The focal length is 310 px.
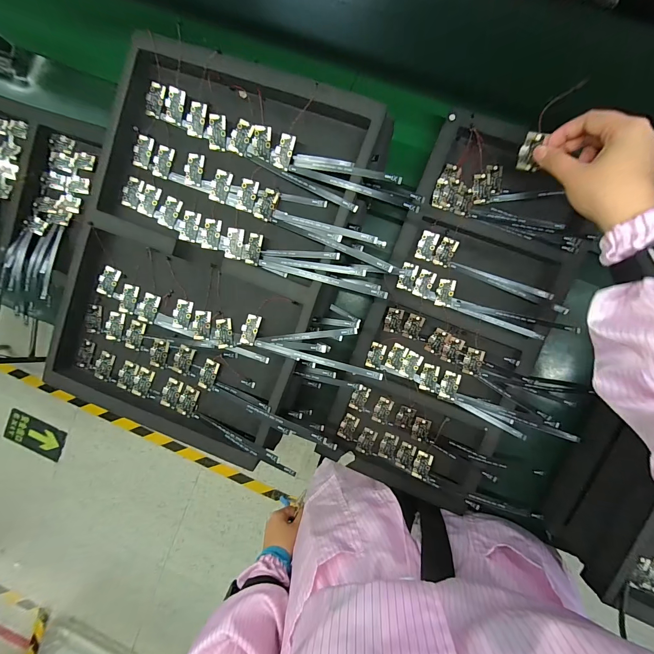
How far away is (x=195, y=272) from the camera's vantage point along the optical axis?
0.396m

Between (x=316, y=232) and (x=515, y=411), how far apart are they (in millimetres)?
340

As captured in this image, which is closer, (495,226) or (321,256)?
(321,256)

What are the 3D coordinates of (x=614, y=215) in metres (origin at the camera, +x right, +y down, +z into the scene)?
(0.239, -0.093, 0.261)

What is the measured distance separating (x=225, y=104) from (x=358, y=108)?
162 mm

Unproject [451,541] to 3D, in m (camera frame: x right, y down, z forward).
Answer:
(0.138, 0.238, 0.349)

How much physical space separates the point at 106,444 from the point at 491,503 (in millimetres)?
1517

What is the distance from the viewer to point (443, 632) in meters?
0.197

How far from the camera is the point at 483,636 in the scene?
0.197 m

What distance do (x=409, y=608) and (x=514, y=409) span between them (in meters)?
0.283

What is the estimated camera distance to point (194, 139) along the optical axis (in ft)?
1.262

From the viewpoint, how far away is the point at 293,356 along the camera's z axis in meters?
0.356

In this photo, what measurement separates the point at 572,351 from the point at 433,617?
37.4cm

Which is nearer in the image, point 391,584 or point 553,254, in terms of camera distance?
point 391,584

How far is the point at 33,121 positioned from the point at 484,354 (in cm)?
70.3

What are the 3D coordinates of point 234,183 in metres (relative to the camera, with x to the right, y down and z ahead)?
(-0.113, -0.174, 0.381)

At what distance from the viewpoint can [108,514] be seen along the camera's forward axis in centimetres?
137.4

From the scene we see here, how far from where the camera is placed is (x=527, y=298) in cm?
40.4

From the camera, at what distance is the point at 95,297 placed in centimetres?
41.6

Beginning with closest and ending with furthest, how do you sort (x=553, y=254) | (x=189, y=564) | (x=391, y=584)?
1. (x=391, y=584)
2. (x=553, y=254)
3. (x=189, y=564)

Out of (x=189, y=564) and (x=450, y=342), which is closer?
(x=450, y=342)

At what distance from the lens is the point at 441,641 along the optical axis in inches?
7.52

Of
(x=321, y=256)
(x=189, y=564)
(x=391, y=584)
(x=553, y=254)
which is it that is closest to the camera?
(x=391, y=584)
